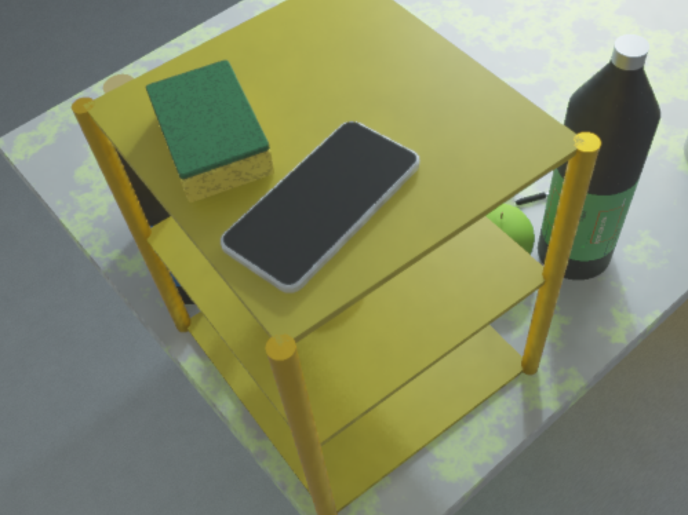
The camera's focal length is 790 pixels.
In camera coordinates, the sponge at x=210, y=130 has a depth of 58.1 cm.
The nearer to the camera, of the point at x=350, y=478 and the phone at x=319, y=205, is the phone at x=319, y=205.
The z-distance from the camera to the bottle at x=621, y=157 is 76.9 cm.
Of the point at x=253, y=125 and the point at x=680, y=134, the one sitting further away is the point at x=680, y=134.
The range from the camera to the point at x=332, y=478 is 81.1 cm.
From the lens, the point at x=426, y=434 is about 83.2 cm away.
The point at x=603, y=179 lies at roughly 79.6 cm from the camera.
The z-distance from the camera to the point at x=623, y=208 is 84.5 cm.
